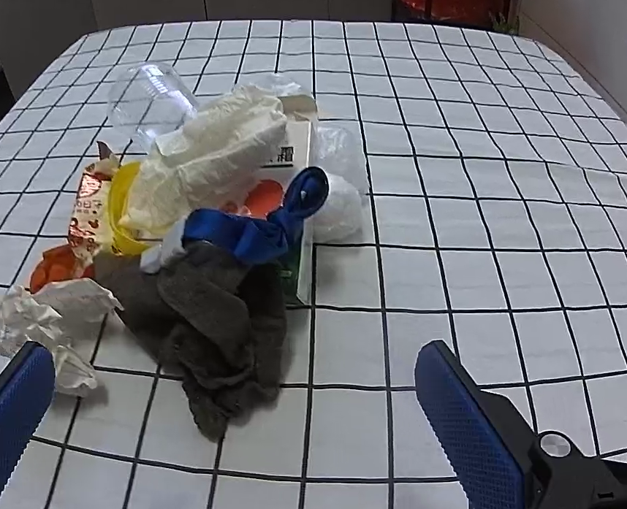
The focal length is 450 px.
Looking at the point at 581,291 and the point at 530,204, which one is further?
the point at 530,204

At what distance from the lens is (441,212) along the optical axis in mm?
300

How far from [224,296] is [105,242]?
0.323 ft

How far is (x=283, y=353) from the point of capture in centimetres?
22.7

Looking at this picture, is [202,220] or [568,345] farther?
[568,345]

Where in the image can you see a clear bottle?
[153, 100]

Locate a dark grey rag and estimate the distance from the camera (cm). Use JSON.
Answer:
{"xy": [215, 330], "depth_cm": 18.0}

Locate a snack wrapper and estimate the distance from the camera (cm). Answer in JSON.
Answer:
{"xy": [90, 209], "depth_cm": 25.0}

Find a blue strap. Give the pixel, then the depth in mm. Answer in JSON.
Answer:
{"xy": [270, 224], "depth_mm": 199}

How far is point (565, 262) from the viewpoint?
273 mm

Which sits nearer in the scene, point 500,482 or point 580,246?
point 500,482

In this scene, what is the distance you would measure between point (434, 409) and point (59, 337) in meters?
0.172

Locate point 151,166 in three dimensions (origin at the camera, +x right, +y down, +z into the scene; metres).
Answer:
(-0.093, -0.051, 0.245)

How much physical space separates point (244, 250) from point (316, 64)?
12.82 inches

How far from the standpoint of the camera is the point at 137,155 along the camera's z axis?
0.339 metres

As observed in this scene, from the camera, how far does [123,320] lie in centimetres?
21.3

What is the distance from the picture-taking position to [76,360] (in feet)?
0.624

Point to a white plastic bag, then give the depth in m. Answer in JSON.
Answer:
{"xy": [218, 155], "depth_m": 0.218}

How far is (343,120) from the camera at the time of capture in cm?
37.3

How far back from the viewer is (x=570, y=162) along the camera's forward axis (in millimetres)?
347

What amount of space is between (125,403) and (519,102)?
43.8 centimetres

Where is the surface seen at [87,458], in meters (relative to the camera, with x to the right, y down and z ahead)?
(-0.104, 0.101, 0.180)

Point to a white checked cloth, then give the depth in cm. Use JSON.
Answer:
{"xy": [489, 246], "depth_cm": 28.1}
